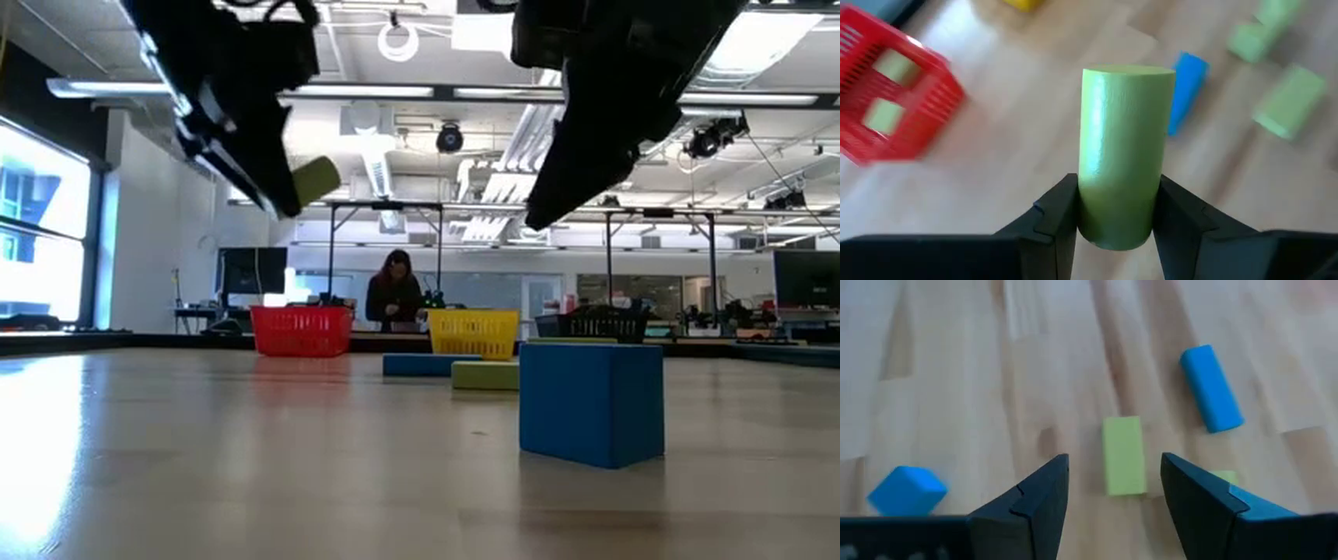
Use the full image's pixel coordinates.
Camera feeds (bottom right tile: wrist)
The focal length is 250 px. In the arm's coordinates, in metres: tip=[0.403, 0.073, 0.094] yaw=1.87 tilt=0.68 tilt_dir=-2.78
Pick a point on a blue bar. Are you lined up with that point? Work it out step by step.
Blue bar: at (1212, 388)
Spot straight below the gripper: (1111, 481)
Gap right in the picture ≈ 0.084 m
Gap up in the picture ≈ 0.075 m
Picture right, in the arm's axes = (cos(yaw), sin(yaw)) = (cos(1.87), sin(1.87)) = (-0.295, 0.956)
Picture up, in the arm's axes = (-sin(yaw), cos(yaw)) = (-0.956, -0.295)
Move = gap right × picture right + gap up × picture up = 0.084 × (-0.295, 0.956) + 0.075 × (-0.956, -0.295) = (-0.096, 0.058) m
New position = tip + move = (0.403, 0.073) + (-0.096, 0.058) = (0.307, 0.131) m
Distance to move = √((-0.096)² + 0.058²) = 0.112 m
Lined up (within 0.02 m)? 0.112 ≥ 0.02, so no
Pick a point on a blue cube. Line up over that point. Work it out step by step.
Blue cube: at (906, 490)
Spot straight below the gripper: (1111, 481)
Gap right in the picture ≈ -0.145 m
Gap up in the picture ≈ -0.010 m
Picture right, in the arm's axes = (cos(yaw), sin(yaw)) = (cos(1.87), sin(1.87)) = (-0.295, 0.956)
Picture up, in the arm's axes = (-sin(yaw), cos(yaw)) = (-0.956, -0.295)
Move = gap right × picture right + gap up × picture up = -0.145 × (-0.295, 0.956) + (-0.010) × (-0.956, -0.295) = (0.052, -0.136) m
New position = tip + move = (0.403, 0.073) + (0.052, -0.136) = (0.455, -0.063) m
Distance to move = √(0.052² + (-0.136)²) = 0.146 m
Lined up already (within 0.02 m)? 0.146 ≥ 0.02, so no
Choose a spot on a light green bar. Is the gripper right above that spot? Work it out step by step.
Light green bar: at (1123, 455)
Spot straight below the gripper: (1111, 481)
Gap right in the picture ≈ 0.009 m
Gap up in the picture ≈ 0.019 m
Picture right, in the arm's axes = (cos(yaw), sin(yaw)) = (cos(1.87), sin(1.87)) = (-0.295, 0.956)
Picture up, in the arm's axes = (-sin(yaw), cos(yaw)) = (-0.956, -0.295)
Move = gap right × picture right + gap up × picture up = 0.009 × (-0.295, 0.956) + 0.019 × (-0.956, -0.295) = (-0.021, 0.003) m
New position = tip + move = (0.403, 0.073) + (-0.021, 0.003) = (0.382, 0.076) m
Distance to move = √((-0.021)² + 0.003²) = 0.021 m
Lined up (within 0.02 m)? 0.021 ≥ 0.02, so no
